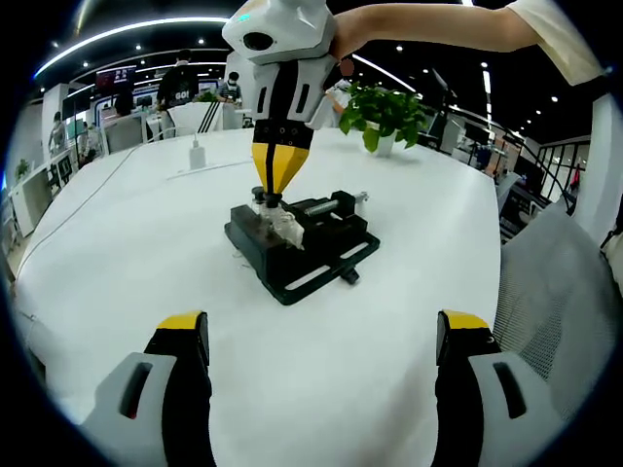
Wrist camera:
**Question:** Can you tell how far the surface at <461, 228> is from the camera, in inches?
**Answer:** Roughly 13 in from the viewpoint.

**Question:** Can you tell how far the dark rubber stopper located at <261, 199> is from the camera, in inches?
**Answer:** Roughly 8 in from the viewpoint.

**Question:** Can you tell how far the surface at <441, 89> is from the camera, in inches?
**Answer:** Roughly 61 in from the viewpoint.

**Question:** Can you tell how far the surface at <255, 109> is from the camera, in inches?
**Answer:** Roughly 6 in from the viewpoint.

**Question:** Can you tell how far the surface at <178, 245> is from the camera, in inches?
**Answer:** Roughly 8 in from the viewpoint.

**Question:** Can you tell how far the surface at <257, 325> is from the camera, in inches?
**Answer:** Roughly 6 in from the viewpoint.

